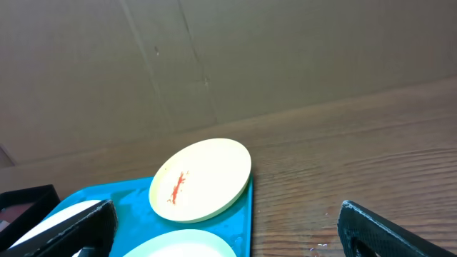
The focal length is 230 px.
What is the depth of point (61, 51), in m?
0.641
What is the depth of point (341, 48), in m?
0.529
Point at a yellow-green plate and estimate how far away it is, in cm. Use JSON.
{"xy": [203, 178], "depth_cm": 42.5}
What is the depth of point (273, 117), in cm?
59.7
